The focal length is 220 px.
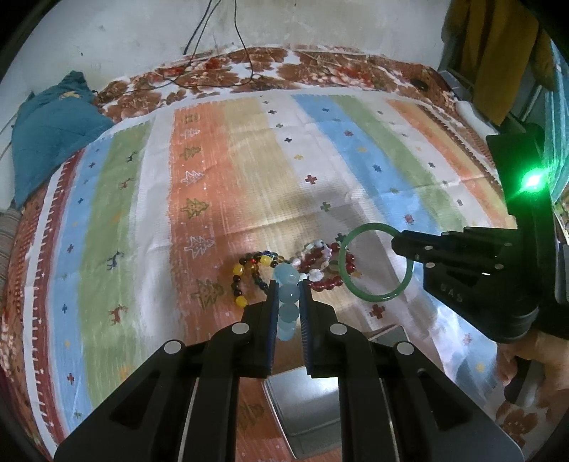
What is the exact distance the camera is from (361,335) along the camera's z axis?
0.238 feet

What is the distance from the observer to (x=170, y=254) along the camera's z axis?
0.265m

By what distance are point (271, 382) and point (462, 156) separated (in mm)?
773

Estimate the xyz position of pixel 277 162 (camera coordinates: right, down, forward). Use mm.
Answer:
(-18, -129, 373)

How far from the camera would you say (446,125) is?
0.612 metres

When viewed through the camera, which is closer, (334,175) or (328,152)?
(334,175)

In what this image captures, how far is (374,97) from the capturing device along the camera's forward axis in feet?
1.953

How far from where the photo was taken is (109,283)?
0.231 metres

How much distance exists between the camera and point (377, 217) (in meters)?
0.326

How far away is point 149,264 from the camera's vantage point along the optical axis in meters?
0.252

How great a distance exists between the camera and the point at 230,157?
369mm

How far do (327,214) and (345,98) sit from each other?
0.460 m

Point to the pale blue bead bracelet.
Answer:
(287, 306)

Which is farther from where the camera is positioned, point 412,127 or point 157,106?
point 412,127

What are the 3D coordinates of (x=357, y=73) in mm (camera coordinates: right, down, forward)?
(269, -631, 653)

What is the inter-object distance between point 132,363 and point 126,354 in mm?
15

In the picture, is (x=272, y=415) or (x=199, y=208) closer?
(x=272, y=415)

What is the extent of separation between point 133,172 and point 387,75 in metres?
0.983
